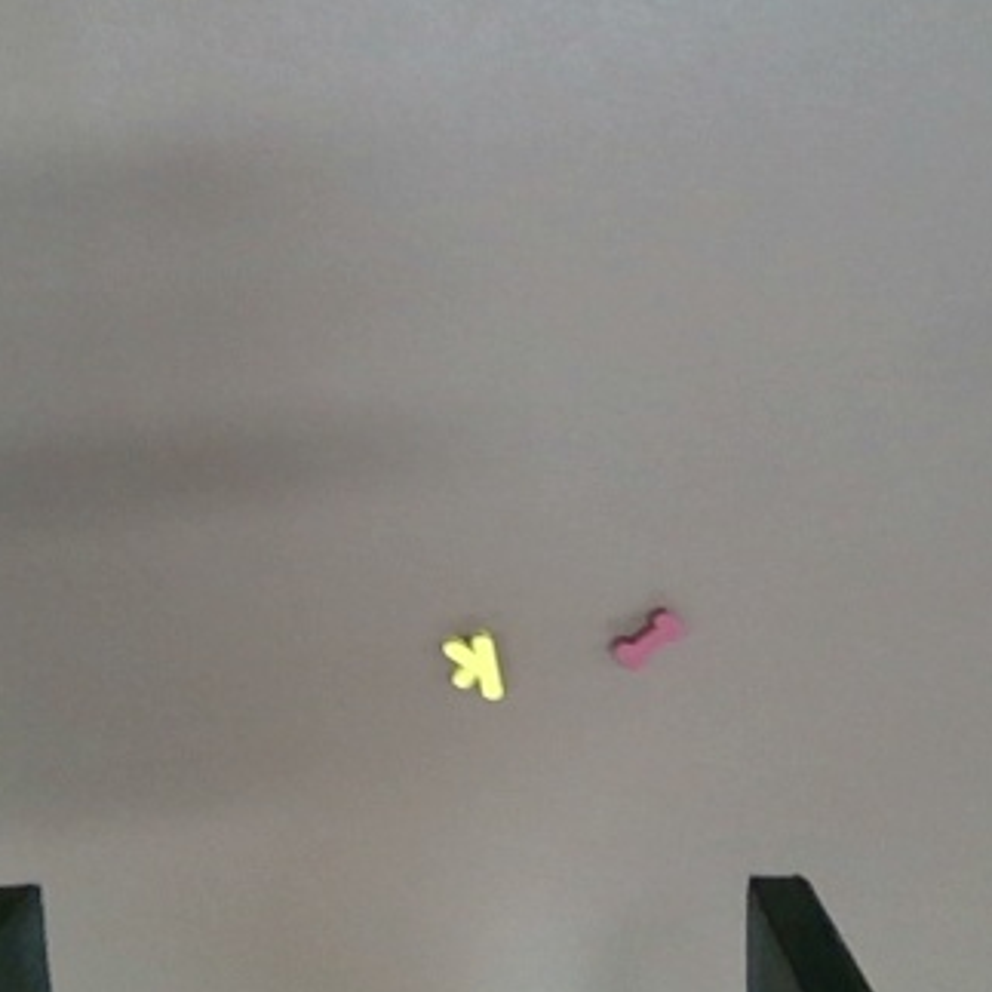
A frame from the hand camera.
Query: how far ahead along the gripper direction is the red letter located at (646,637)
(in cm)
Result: 38.7 cm
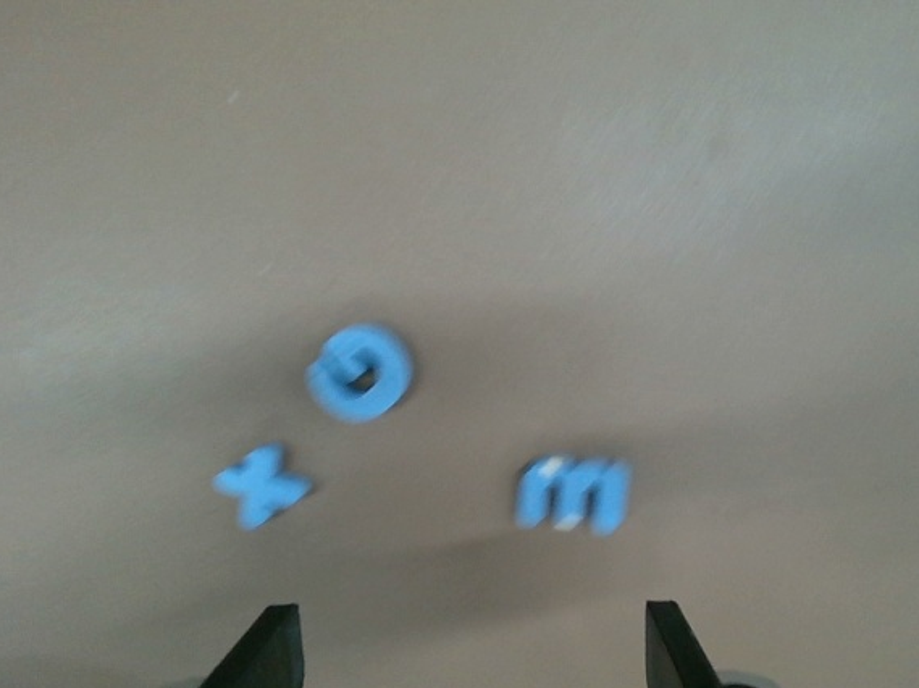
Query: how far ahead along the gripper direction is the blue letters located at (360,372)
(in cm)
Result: 6.4 cm
